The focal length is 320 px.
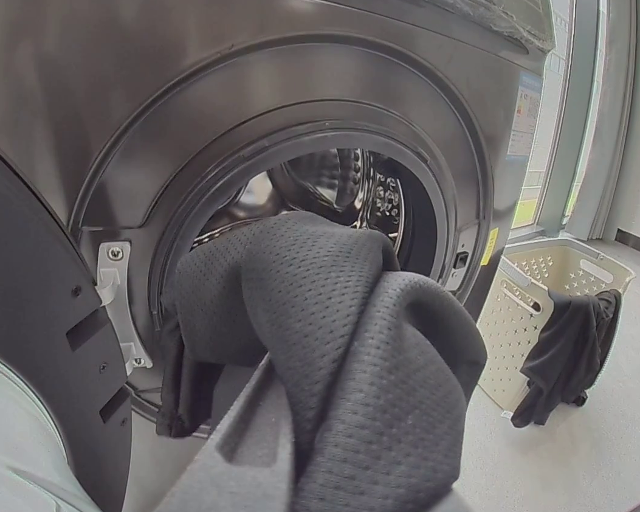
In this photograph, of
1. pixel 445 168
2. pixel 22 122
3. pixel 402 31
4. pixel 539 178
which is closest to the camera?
pixel 22 122

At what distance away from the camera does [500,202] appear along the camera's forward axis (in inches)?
14.79

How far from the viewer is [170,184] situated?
20.5 centimetres

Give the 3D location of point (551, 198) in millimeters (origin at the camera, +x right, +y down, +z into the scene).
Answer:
(1441, -285, 1696)

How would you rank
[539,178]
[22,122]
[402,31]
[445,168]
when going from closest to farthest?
[22,122], [402,31], [445,168], [539,178]

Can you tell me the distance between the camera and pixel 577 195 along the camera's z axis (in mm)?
1657

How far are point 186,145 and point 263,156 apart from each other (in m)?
0.06

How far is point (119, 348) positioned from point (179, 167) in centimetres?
13.8

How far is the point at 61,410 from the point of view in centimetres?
15.4

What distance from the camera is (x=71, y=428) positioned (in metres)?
0.16

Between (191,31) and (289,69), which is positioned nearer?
(191,31)

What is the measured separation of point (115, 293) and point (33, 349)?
0.10m

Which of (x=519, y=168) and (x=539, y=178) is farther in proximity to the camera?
(x=539, y=178)

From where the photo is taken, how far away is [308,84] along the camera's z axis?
21.0 centimetres

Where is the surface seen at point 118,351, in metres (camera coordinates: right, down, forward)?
(-0.141, 0.075, 0.205)

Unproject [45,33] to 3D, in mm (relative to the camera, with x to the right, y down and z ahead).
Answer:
(-163, -120, 115)

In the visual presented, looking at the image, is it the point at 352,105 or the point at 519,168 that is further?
the point at 519,168

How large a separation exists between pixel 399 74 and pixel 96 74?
0.23 m

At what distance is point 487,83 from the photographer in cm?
27.3

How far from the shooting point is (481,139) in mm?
308

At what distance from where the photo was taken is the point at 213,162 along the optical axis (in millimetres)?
209

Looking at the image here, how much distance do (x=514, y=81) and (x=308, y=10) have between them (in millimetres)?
263

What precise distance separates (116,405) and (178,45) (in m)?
0.26
